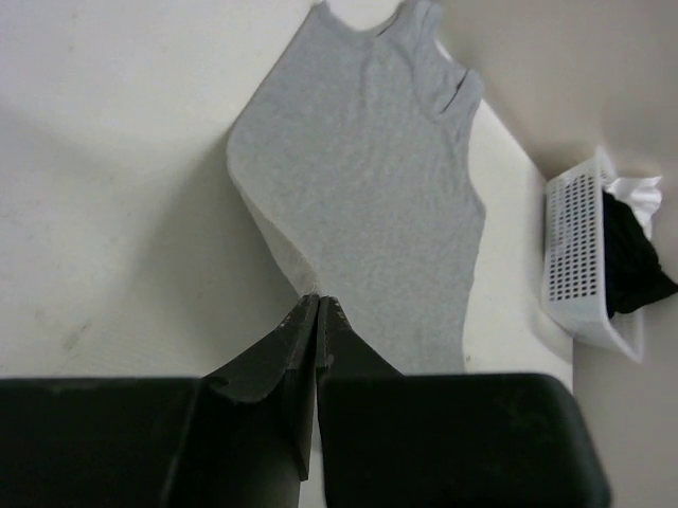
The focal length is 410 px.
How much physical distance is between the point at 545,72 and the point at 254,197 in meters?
0.551

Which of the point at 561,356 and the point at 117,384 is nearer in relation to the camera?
the point at 117,384

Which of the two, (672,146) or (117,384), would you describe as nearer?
(117,384)

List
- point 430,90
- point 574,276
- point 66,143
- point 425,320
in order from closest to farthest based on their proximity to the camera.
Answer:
point 66,143, point 425,320, point 430,90, point 574,276

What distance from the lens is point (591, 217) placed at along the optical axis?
68.6 centimetres

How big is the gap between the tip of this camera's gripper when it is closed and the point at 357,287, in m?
0.269

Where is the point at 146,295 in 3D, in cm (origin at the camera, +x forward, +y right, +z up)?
(27.8, -12.5, -2.4)

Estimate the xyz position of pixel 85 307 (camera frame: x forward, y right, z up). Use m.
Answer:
(0.253, -0.152, -0.029)

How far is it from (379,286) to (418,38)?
1.190 ft

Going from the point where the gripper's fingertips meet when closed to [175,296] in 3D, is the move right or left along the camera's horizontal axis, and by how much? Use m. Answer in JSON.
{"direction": "left", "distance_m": 0.106}

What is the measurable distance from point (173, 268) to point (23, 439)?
0.277 meters

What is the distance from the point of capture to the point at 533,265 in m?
0.717

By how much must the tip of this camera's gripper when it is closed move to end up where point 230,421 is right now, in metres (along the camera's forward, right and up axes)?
(-0.108, -0.005, 0.000)

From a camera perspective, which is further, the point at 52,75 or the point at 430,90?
the point at 430,90

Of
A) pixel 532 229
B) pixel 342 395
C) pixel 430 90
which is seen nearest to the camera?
pixel 342 395

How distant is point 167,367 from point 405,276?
27.8cm

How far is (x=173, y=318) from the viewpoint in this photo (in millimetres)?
288

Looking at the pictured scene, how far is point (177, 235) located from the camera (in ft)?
0.978

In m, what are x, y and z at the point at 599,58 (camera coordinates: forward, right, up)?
(0.599, 0.393, 0.295)

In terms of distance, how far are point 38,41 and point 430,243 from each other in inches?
16.42

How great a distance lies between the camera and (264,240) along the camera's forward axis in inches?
13.70

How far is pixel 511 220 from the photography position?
68.1 cm

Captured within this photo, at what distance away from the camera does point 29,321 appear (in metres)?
0.233

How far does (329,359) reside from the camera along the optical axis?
0.087 m

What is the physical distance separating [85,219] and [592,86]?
28.62 inches

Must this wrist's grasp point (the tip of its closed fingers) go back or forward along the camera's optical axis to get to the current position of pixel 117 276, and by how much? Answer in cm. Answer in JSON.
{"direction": "forward", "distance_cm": 11.8}

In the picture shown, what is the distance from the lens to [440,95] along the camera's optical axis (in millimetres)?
582
